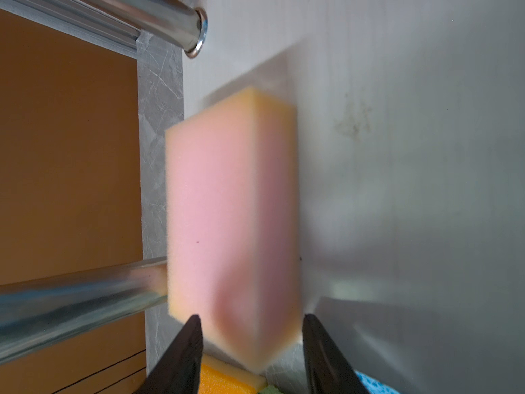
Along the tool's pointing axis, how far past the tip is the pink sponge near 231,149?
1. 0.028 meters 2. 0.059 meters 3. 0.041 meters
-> 1
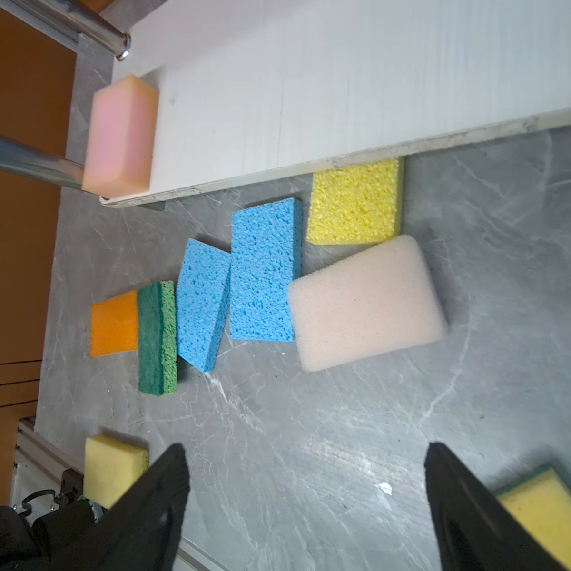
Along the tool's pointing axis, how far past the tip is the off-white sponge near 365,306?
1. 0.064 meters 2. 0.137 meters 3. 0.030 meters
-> 2
